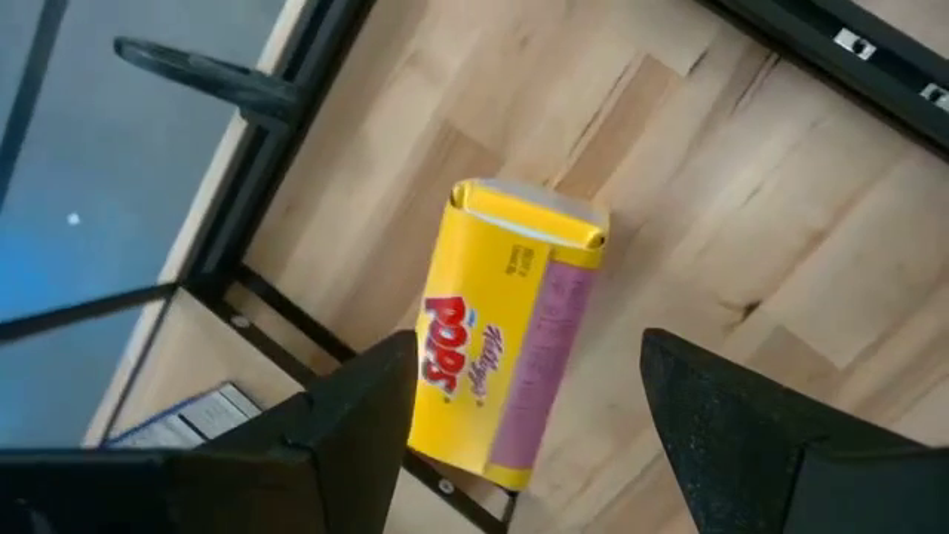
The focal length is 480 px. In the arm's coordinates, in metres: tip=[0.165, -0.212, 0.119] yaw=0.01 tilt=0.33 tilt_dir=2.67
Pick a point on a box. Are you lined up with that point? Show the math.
Box: at (512, 347)
Spot straight below the gripper: (535, 341)
Gap right in the picture ≈ -0.006 m
Gap up in the picture ≈ -0.002 m
Picture right, in the arm's axes = (cos(yaw), sin(yaw)) = (cos(0.01), sin(0.01)) = (1.000, 0.010)
Picture up, in the arm's axes = (-sin(yaw), cos(yaw)) = (-0.010, 1.000)
Move = gap right · picture right + gap up · picture up = -0.006 · (1.000, 0.010) + (-0.002) · (-0.010, 1.000) = (-0.006, -0.002) m
New position = tip + move = (0.165, -0.212) + (-0.006, -0.002) = (0.159, -0.214) m
Length of the move = √((-0.006)² + (-0.002)²) = 0.006 m
Lined up (within 0.02 m)? 0.006 < 0.02, so yes
